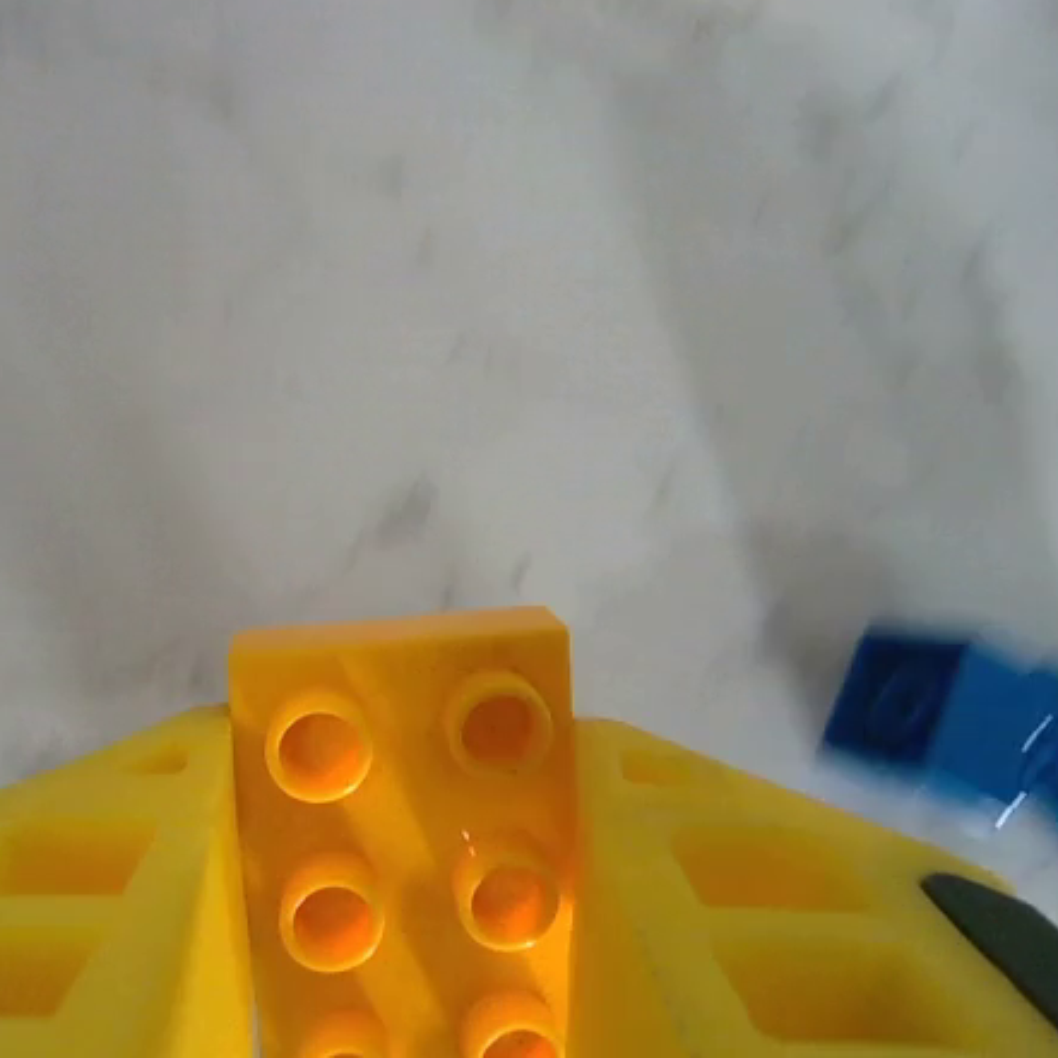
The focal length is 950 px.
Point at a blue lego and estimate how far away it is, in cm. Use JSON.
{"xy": [943, 710], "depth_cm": 17.4}
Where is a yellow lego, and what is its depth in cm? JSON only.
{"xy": [388, 852], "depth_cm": 8.7}
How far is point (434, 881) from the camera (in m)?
0.09
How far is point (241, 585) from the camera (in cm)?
18.4
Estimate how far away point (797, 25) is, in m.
0.22
